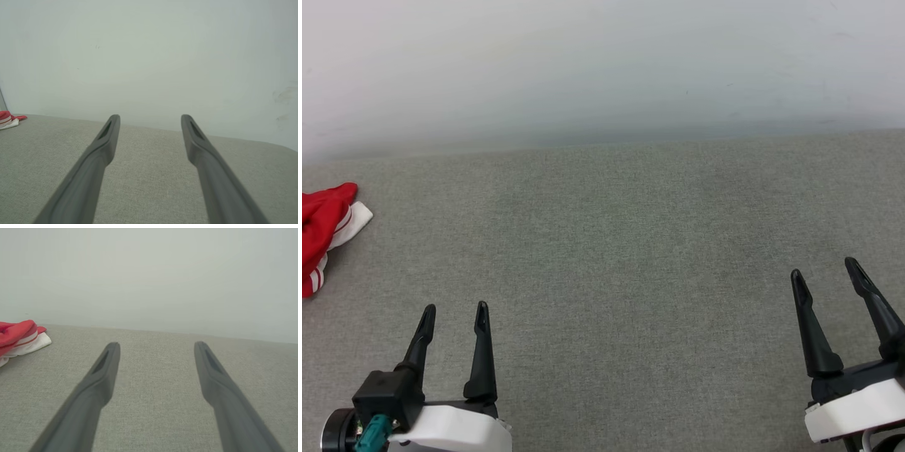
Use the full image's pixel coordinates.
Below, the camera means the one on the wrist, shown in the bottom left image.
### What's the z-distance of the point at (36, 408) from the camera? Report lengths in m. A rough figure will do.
Roughly 0.26 meters.

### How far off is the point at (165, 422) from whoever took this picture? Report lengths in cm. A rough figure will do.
Around 25 centimeters.

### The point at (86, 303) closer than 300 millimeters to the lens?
No.

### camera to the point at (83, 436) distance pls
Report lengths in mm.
About 65 millimeters.

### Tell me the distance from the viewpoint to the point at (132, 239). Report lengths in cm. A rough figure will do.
Somewhere near 54 centimeters.

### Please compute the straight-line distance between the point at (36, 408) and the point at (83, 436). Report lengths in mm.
They're about 235 millimeters apart.

